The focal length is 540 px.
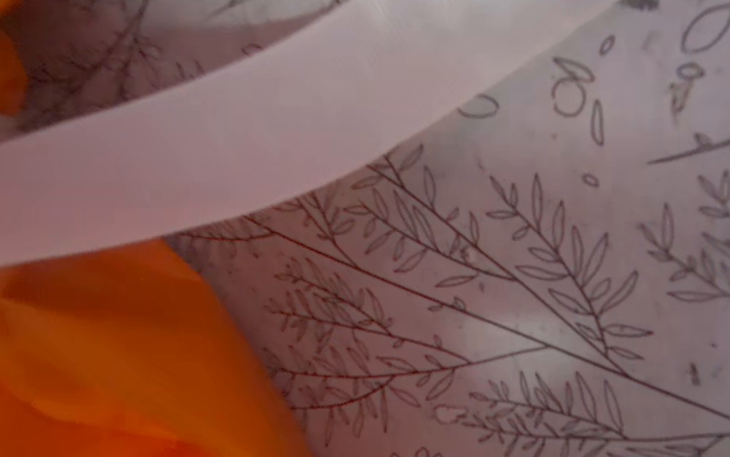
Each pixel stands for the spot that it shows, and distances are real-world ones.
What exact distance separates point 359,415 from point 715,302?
0.254 feet

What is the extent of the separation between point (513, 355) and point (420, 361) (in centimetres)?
2.0

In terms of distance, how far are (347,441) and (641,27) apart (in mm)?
100

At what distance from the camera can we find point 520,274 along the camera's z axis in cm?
9.9

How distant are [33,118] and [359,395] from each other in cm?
9.9

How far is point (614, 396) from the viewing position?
3.71 inches

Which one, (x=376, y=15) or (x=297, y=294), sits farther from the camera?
(x=297, y=294)

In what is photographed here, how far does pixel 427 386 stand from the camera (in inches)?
4.42

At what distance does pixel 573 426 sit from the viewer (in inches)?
3.89

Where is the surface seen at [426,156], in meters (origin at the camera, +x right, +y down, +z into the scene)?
(0.013, -0.013, 0.104)

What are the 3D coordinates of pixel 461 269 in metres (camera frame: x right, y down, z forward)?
(0.020, 0.008, 0.105)

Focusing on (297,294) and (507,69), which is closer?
(507,69)

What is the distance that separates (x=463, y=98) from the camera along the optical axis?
99 millimetres

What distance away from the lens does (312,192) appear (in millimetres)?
117

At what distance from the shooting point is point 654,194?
86 millimetres

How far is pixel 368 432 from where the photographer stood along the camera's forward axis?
0.397ft

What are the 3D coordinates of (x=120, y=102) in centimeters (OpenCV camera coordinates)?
(-5.2, -2.5, 13.6)

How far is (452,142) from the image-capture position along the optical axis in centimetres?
10.2

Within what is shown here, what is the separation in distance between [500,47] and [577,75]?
0.014 m

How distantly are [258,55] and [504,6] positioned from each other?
0.049 m
